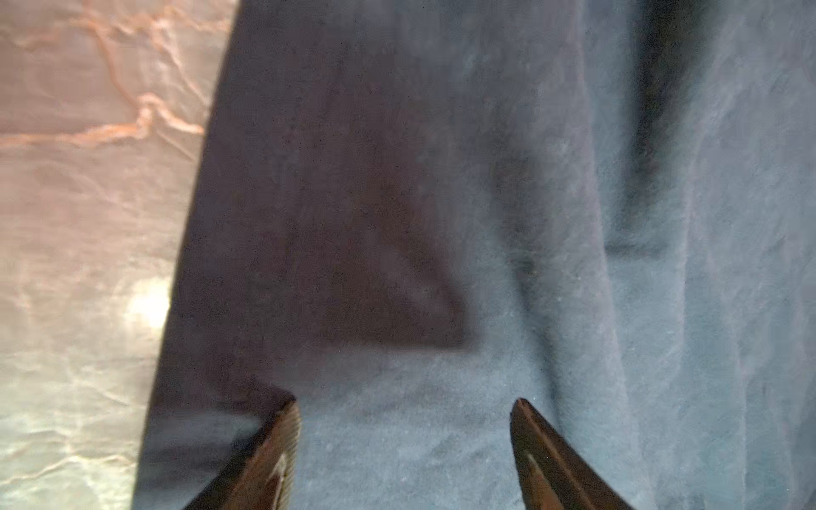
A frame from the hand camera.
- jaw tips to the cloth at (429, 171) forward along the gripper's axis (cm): 3
